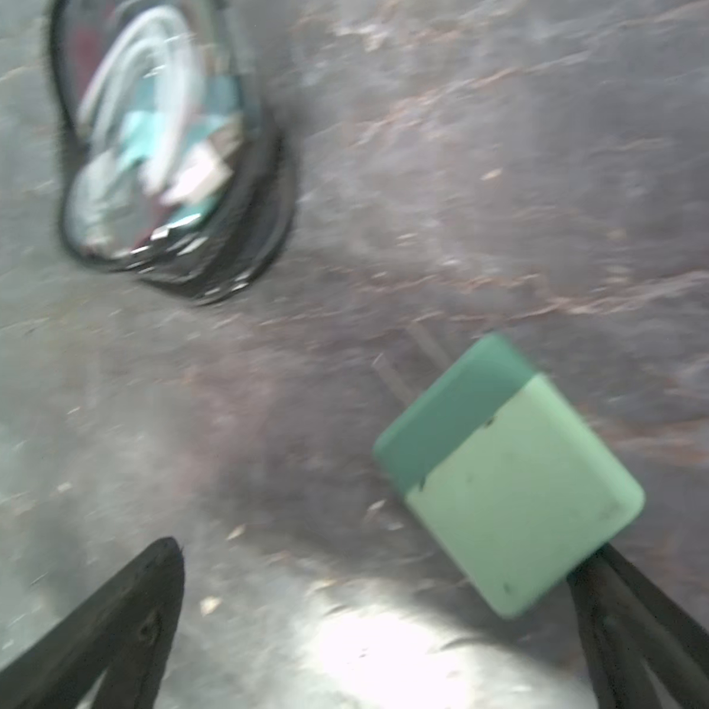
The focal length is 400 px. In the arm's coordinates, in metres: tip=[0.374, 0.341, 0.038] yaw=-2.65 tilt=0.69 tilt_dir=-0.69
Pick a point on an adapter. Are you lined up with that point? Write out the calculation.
Adapter: pixel (511, 479)
Spot straight below the gripper: (396, 541)
Error right in the image ≈ 0.032 m
Error up in the image ≈ 0.021 m
Image right, in the arm's axes = (cos(yaw), sin(yaw)) = (cos(-2.65), sin(-2.65)) = (-0.882, -0.472)
Image up, in the arm's axes = (-sin(yaw), cos(yaw)) = (0.472, -0.882)
Move = error right × image right + error up × image up = 0.032 × (-0.882, -0.472) + 0.021 × (0.472, -0.882) = (-0.018, -0.034) m
Target = tip + move = (0.374, 0.341) + (-0.018, -0.034) = (0.356, 0.307) m
Distance to move = √((-0.018)² + (-0.034)²) = 0.038 m
Lined up (within 0.02 m)? 0.038 ≥ 0.02, so no
